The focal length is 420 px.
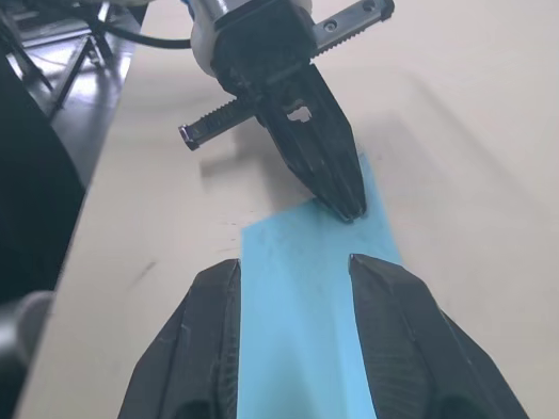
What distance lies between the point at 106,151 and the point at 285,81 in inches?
5.12

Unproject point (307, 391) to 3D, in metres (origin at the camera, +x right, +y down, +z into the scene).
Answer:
(0.010, 0.064, 0.143)

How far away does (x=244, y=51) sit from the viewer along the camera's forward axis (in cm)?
19.2

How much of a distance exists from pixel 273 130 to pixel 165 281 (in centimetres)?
8.6

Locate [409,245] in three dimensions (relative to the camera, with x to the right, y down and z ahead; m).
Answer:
(0.056, 0.016, 0.183)

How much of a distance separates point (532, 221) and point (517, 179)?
0.03 meters

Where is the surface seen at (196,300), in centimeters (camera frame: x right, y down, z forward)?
(-1.5, 1.6, 7.4)

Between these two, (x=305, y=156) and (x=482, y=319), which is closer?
(x=482, y=319)

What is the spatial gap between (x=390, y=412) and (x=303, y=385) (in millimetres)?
78

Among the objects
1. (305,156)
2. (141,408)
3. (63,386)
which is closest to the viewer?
(141,408)

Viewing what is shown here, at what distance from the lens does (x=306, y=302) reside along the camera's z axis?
16.8 centimetres

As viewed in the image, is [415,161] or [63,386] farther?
[415,161]

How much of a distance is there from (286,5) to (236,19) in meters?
0.02

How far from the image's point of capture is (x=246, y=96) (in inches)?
8.37

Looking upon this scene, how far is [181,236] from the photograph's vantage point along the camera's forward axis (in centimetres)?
20.3

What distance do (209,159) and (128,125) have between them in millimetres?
77

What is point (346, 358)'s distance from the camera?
0.15m

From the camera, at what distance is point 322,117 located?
0.646ft

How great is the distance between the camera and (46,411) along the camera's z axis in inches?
5.83

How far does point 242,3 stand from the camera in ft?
0.56

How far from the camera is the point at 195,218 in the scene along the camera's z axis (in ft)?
0.69

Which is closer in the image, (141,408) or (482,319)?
(141,408)

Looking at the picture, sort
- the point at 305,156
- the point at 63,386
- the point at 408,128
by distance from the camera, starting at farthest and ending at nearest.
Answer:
the point at 408,128, the point at 305,156, the point at 63,386
